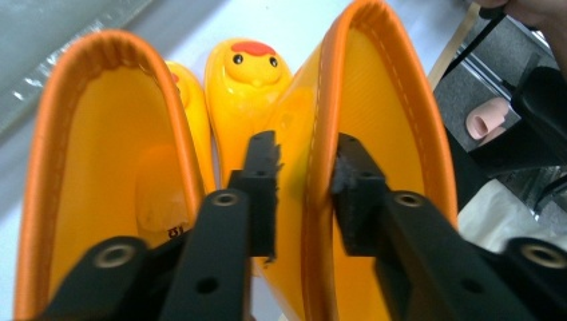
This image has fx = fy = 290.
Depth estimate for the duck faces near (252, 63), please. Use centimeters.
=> 23.4 cm from the camera.
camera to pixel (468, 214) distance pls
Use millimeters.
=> Roughly 403 mm.
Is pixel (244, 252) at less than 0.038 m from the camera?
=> no
